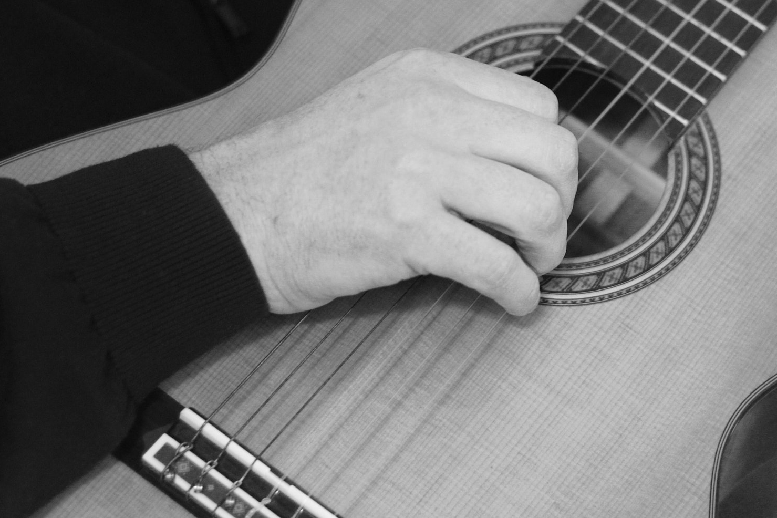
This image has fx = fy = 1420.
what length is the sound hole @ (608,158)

0.077 meters

